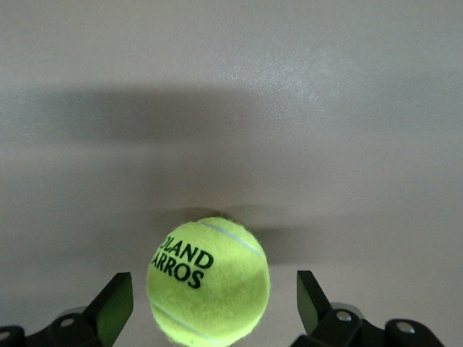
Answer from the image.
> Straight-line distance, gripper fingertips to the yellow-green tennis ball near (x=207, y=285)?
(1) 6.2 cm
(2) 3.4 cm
2
